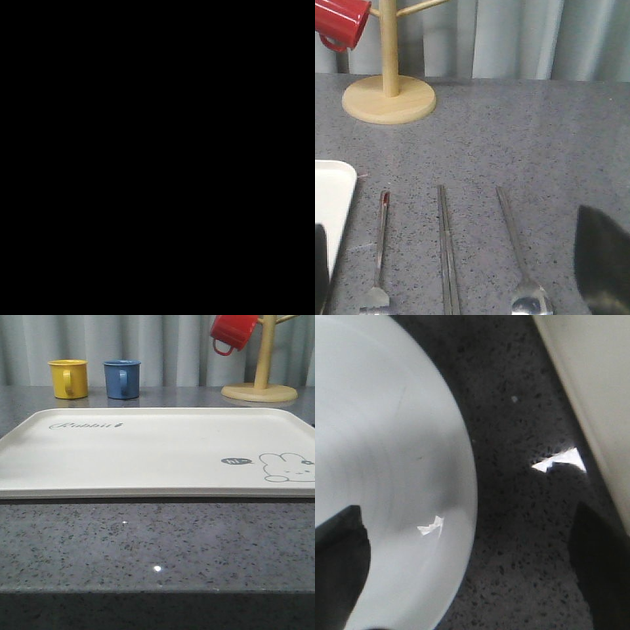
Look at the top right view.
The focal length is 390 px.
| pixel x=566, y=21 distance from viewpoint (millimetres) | 702 |
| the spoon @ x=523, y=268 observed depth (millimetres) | 385 |
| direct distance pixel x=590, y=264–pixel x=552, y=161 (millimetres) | 430 |
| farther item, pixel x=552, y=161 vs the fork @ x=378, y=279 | pixel x=552, y=161 |
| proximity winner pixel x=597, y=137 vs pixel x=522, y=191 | pixel x=522, y=191 |
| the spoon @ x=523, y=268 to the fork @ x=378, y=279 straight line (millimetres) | 136 |
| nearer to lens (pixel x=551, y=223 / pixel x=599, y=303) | pixel x=599, y=303 |
